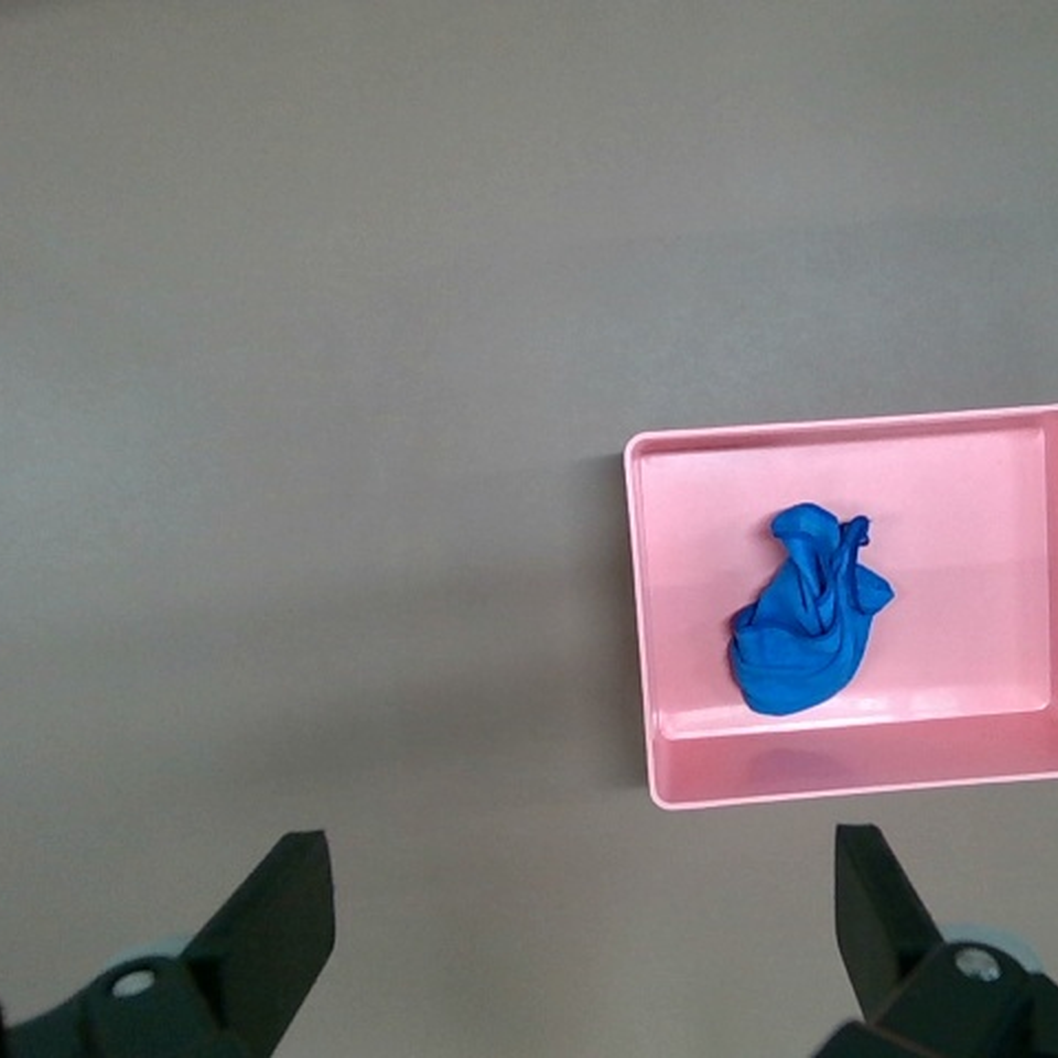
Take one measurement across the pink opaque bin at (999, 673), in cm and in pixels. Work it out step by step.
Real size ≈ 25.7 cm
Edge pixels: (879, 419), (904, 788)
Size in the image = √((904 − 879)² + (788 − 419)²) = 370 px
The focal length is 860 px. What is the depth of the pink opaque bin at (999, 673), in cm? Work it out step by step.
Depth = focal length × real size / size in the image = 860 × 25.7 / 370 = 59.7 cm
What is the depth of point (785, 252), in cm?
60.8
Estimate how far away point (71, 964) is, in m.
0.652
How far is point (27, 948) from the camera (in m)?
0.650
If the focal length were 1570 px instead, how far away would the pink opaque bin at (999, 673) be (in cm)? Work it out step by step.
Depth = focal length × real size / size in the image = 1570 × 25.7 / 370 = 109.1 cm
